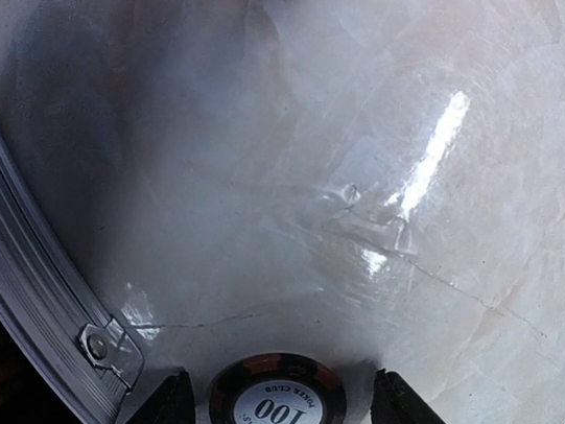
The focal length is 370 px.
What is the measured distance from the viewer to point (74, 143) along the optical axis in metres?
0.082

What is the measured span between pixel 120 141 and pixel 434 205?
8.1 centimetres

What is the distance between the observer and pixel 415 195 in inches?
3.53

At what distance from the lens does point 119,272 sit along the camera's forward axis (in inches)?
3.49

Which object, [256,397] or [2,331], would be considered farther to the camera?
[256,397]

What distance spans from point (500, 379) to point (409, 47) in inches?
4.33

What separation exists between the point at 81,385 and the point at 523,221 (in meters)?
0.121

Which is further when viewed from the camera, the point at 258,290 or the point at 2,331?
the point at 258,290

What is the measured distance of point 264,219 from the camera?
8.9cm

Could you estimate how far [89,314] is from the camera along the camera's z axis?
81 millimetres

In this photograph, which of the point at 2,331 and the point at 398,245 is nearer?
the point at 2,331

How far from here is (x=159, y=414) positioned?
7.1 centimetres

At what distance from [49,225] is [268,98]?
66 mm

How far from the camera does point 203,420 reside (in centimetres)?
9.8

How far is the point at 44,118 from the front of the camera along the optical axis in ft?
0.264

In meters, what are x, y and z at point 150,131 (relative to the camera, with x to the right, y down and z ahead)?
(-0.031, -0.019, 0.083)

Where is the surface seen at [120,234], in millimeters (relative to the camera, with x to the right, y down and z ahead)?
(-41, 6, 87)

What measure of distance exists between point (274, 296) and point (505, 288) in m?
0.070

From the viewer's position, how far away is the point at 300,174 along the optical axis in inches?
3.43

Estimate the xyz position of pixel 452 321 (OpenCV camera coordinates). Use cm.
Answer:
(5.0, 3.2, 9.7)

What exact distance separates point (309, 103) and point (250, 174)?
0.022 meters
